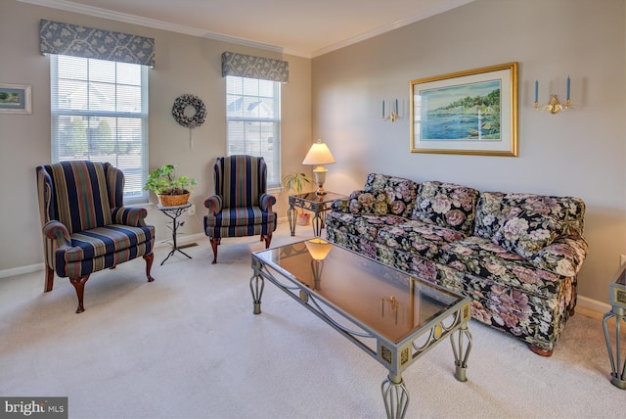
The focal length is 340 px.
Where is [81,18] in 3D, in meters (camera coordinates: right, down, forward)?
(-2.27, -1.88, 3.38)

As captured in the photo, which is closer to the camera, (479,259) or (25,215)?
(479,259)

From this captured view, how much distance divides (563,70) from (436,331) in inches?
90.9

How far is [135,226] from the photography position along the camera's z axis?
3.12 m

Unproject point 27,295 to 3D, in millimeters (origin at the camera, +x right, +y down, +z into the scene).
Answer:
(-2335, 701, 2820)

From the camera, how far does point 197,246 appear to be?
13.5 feet

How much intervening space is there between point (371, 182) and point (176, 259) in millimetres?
2290

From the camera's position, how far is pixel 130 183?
385cm

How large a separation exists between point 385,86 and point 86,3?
10.3ft

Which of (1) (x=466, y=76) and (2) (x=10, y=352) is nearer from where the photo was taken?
(2) (x=10, y=352)

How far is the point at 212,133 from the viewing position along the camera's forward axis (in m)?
4.35

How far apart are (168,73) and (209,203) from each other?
1.62m

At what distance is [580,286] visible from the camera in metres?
2.68

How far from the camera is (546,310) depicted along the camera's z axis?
6.52 ft

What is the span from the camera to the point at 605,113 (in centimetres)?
245

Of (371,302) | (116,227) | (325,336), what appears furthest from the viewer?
(116,227)

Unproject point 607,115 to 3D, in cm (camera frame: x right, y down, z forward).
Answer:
(209, -67, 244)

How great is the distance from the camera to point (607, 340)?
178 centimetres

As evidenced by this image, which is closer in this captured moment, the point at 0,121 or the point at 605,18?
the point at 605,18

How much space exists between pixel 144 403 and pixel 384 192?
110 inches

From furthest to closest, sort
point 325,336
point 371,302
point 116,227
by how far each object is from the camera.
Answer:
point 116,227
point 325,336
point 371,302

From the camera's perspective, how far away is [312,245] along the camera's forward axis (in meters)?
2.89

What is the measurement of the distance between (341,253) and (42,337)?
2.08 m
